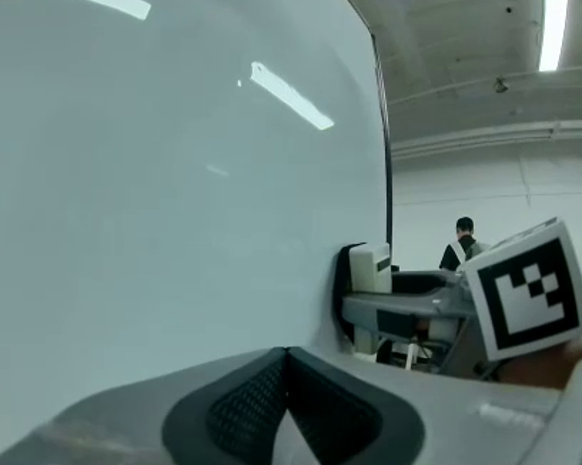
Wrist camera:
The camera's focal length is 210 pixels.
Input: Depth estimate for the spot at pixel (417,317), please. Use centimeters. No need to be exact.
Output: The camera is 16 centimeters from the spot at pixel (417,317).
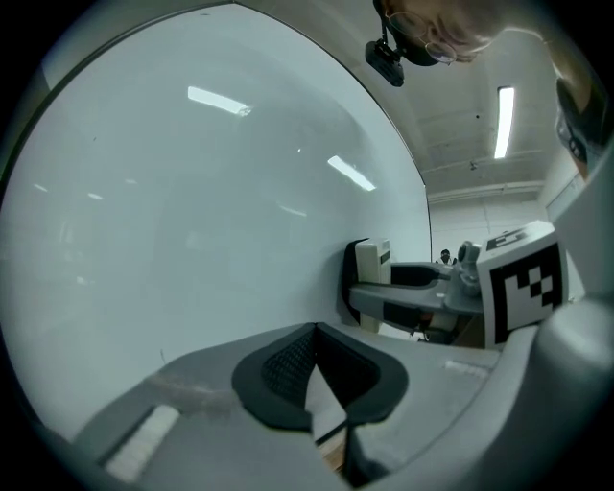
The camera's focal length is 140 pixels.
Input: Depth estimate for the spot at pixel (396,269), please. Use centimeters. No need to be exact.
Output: The camera is 18 centimeters from the spot at pixel (396,269).
